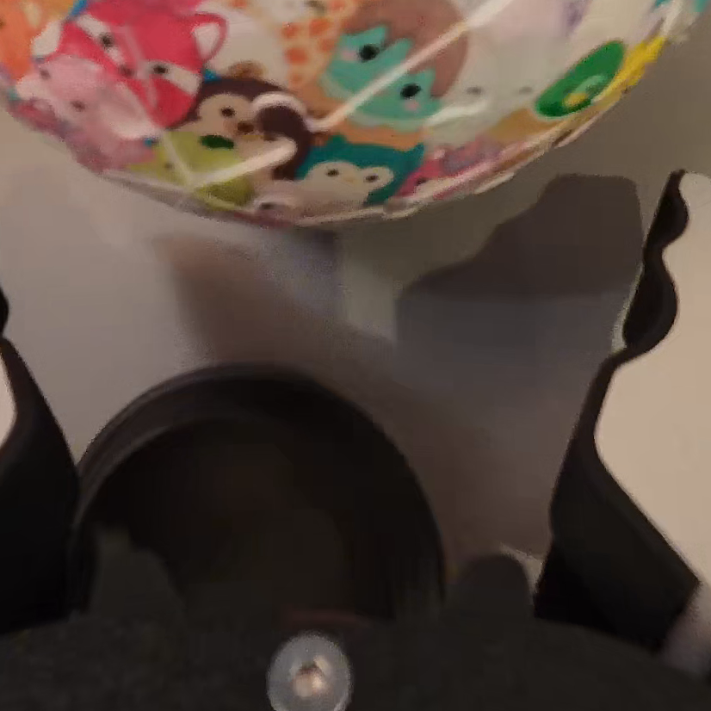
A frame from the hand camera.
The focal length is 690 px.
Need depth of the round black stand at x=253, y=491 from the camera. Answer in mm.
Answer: 161 mm
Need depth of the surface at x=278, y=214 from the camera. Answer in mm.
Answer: 85 mm
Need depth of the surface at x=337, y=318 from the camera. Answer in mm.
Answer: 164 mm
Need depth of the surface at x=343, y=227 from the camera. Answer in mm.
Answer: 160 mm
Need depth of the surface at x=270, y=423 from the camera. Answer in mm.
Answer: 159 mm
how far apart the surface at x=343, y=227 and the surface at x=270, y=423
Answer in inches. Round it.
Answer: 2 in
